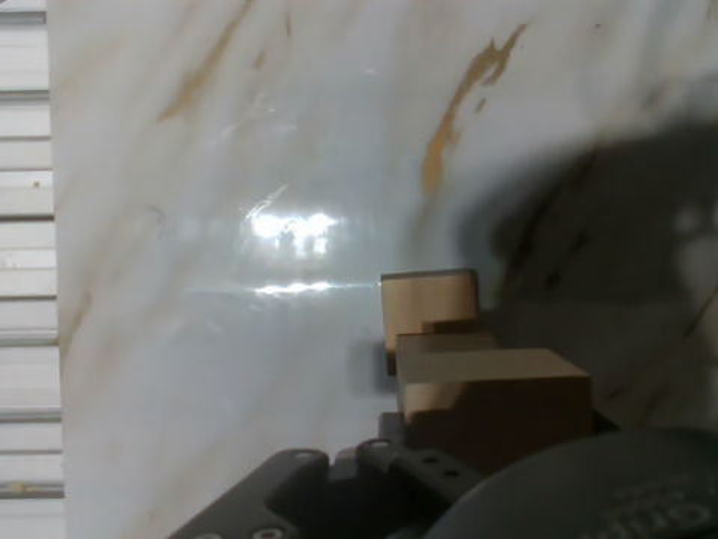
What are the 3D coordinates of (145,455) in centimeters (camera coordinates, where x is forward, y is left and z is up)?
(39.8, 12.5, -10.9)

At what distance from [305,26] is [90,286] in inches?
7.67

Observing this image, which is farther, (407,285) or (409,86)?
(409,86)

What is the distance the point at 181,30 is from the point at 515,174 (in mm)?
208

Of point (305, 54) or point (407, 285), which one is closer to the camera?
point (407, 285)

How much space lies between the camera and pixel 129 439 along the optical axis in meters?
0.398

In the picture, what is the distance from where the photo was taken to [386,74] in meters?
0.390

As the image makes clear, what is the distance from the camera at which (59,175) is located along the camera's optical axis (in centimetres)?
39.4

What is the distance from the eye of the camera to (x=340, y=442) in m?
0.396

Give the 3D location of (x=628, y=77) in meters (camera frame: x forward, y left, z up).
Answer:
(0.388, -0.155, 0.110)

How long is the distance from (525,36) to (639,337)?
7.31 inches

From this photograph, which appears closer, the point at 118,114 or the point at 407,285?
the point at 407,285

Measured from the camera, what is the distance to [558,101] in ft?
1.276

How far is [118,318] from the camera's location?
1.300 feet

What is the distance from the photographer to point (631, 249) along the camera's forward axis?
0.391 meters

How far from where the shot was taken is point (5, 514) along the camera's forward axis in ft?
1.316

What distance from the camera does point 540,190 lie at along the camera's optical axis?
1.282ft

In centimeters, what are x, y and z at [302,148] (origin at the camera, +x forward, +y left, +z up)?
(39.2, 3.2, 7.0)

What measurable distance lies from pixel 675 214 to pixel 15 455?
1.340 ft

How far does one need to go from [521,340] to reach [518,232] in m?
0.063

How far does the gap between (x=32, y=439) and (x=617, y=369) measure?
1.128ft
